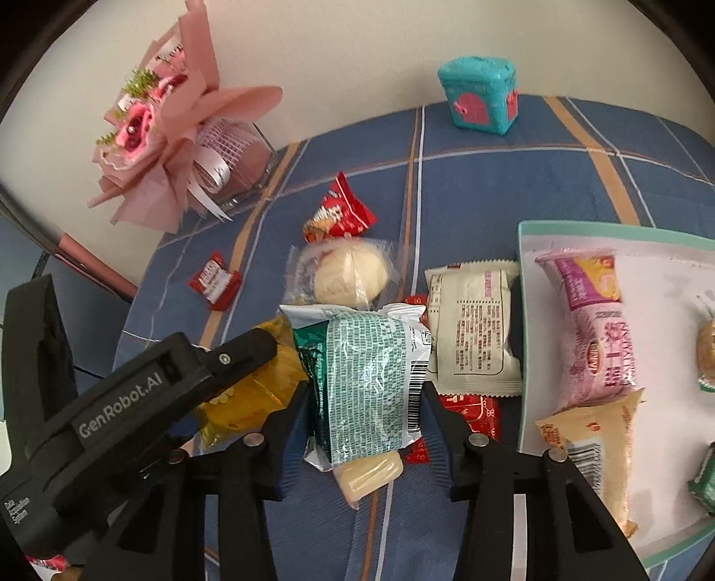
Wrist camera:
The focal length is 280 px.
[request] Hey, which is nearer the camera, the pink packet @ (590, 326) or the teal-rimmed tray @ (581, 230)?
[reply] pink packet
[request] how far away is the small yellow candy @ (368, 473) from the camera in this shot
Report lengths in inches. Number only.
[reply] 5.3
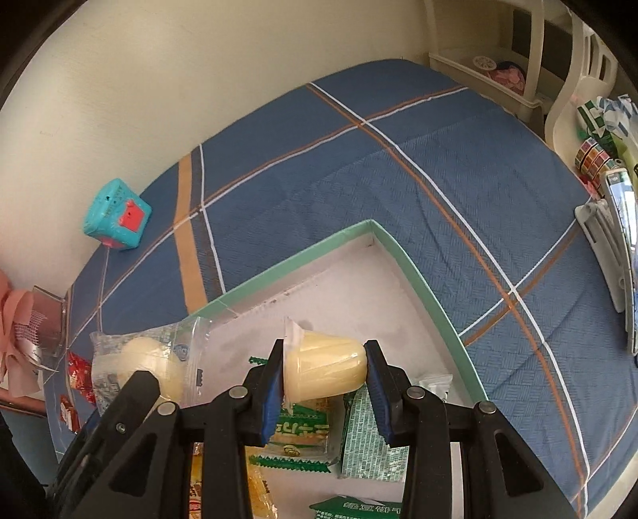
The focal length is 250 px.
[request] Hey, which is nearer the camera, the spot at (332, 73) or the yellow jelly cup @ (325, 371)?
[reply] yellow jelly cup @ (325, 371)
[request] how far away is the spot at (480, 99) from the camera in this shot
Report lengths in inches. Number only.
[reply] 8.2
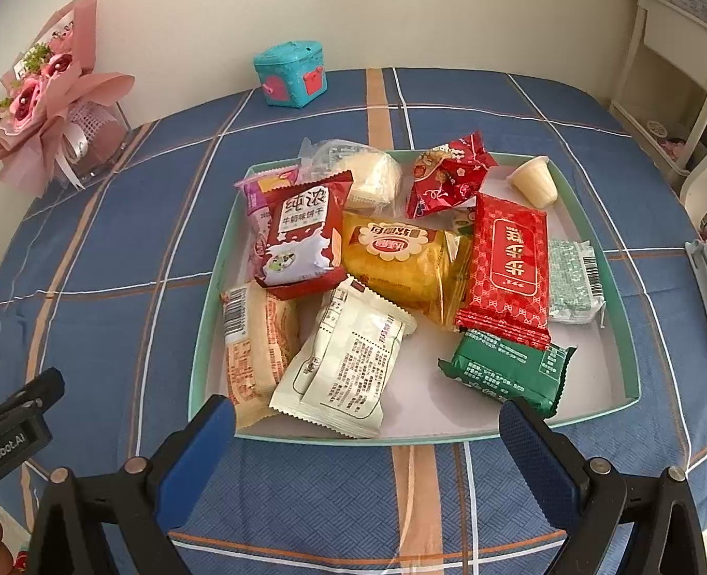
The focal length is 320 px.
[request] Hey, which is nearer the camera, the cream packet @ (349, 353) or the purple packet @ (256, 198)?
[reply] cream packet
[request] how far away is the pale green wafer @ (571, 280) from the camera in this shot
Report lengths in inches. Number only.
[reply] 7.2
